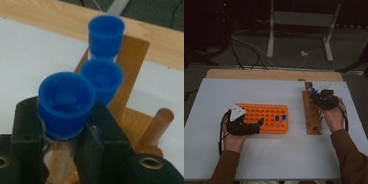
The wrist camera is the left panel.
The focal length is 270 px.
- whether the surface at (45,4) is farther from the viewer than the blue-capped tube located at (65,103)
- Yes
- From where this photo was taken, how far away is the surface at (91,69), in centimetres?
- Its depth is about 9.1 centimetres.
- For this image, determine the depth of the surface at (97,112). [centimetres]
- Roughly 9.3 centimetres from the viewpoint.
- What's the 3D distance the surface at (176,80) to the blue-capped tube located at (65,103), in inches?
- Around 8.9 inches.
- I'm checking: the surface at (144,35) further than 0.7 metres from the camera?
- No
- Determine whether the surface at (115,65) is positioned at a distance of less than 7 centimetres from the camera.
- No
